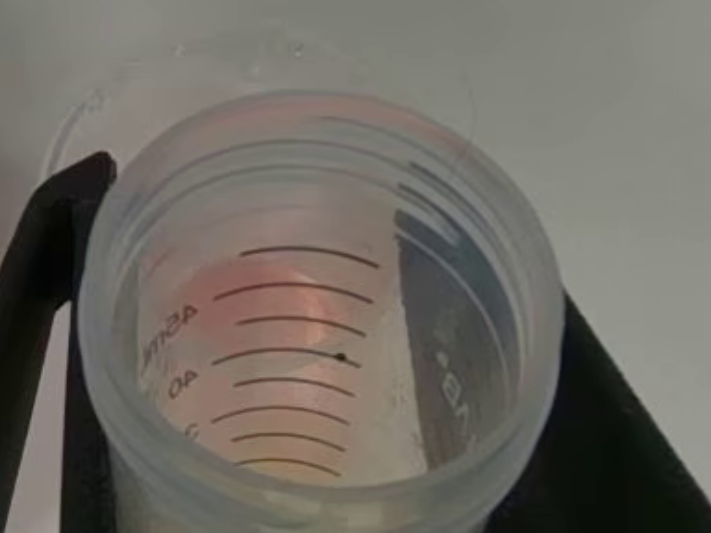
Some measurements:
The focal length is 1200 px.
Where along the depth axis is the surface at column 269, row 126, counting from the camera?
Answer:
It's about 10.4 centimetres away.
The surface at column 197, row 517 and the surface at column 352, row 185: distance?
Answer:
I'd say 3.6 centimetres.
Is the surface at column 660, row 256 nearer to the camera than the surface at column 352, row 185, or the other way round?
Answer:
Going with the surface at column 352, row 185.
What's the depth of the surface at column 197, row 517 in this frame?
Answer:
Close to 8.3 centimetres.
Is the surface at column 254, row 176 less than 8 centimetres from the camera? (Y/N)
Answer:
N
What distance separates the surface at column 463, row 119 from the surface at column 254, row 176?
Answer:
Roughly 28.2 centimetres.
